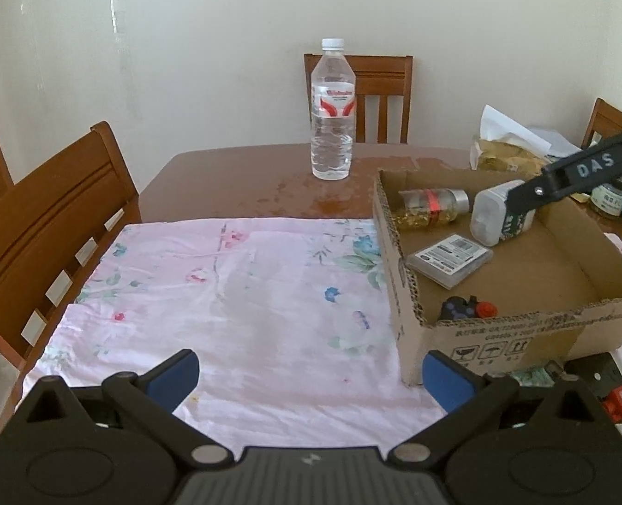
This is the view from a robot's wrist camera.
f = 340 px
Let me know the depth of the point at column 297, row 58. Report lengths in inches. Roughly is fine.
About 44 inches from the camera.

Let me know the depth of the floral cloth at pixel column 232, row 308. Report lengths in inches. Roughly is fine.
About 13 inches from the camera.

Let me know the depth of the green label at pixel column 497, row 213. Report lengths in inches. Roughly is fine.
About 13 inches from the camera.

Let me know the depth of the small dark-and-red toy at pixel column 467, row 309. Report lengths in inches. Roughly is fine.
About 10 inches from the camera.

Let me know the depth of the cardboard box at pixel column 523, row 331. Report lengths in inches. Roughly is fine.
About 8 inches from the camera.

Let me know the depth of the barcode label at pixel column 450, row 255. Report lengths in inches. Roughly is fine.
About 13 inches from the camera.

